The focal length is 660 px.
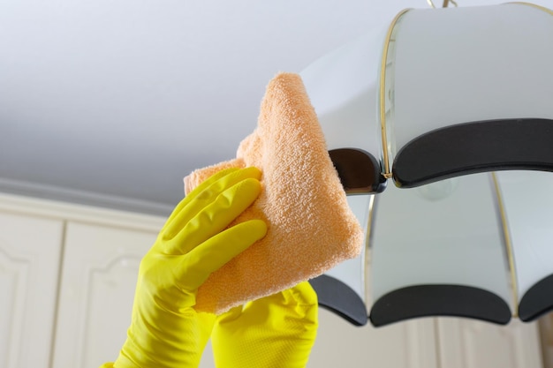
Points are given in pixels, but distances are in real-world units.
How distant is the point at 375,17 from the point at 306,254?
829 mm

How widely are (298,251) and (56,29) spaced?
911 mm

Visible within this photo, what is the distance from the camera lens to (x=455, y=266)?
36.7 inches

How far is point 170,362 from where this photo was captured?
0.68 metres

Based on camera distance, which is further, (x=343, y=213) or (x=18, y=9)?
(x=18, y=9)

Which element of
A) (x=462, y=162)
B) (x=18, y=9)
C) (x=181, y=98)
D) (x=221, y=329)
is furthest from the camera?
(x=181, y=98)

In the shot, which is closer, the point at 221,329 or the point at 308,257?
the point at 308,257

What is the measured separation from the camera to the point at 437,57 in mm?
577

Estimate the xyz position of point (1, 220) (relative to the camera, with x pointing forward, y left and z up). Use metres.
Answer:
(1.61, 0.67, -0.09)

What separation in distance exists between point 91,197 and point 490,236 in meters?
1.49

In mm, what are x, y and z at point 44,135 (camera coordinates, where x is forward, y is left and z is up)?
(1706, 599, 126)

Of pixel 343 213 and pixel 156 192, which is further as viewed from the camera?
pixel 156 192

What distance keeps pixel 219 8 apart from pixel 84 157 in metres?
0.81

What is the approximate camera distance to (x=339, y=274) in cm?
93

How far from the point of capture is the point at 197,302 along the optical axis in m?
0.61

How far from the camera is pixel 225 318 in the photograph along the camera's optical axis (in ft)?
2.67

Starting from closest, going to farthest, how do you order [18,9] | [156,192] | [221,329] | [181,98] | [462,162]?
[462,162]
[221,329]
[18,9]
[181,98]
[156,192]

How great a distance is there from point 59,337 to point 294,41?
913 millimetres

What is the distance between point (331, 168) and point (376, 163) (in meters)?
0.04

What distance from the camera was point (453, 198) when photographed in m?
0.95

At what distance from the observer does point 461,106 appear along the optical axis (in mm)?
540

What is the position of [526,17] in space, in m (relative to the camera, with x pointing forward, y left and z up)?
(0.59, -0.22, 0.15)

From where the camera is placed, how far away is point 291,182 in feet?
1.81
